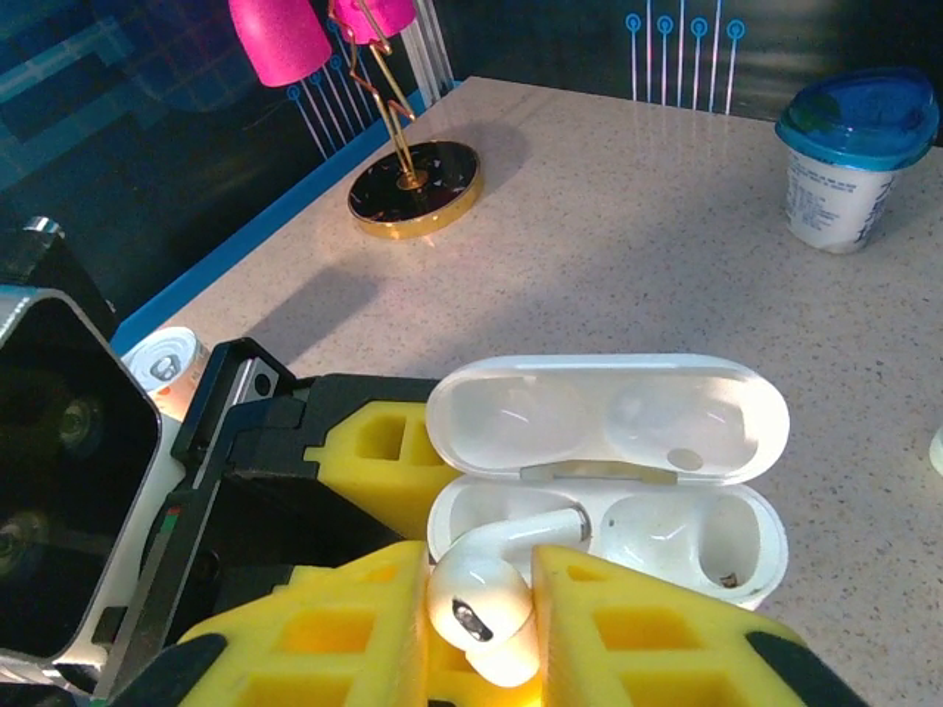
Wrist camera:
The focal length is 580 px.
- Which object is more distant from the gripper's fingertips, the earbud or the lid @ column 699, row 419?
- The lid
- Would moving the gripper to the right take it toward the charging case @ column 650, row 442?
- Yes
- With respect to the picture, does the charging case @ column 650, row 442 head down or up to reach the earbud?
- Down
